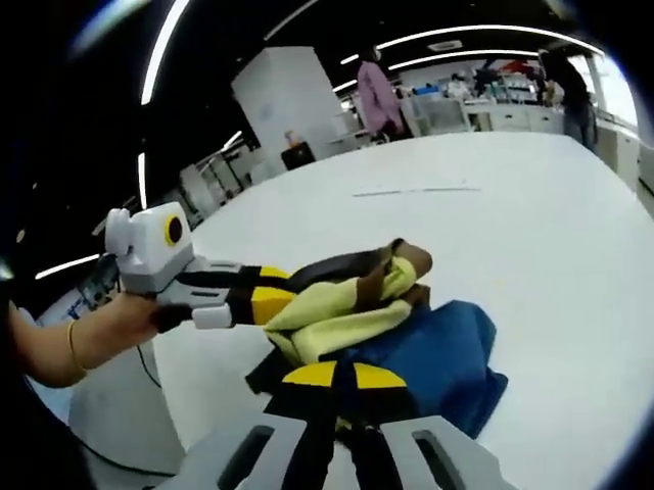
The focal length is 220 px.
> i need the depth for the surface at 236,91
Maybe 2252 mm.
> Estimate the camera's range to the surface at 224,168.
Estimated at 4572 mm.
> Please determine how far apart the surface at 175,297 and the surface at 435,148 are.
757 mm or so.
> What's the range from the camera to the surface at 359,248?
311 mm or so.
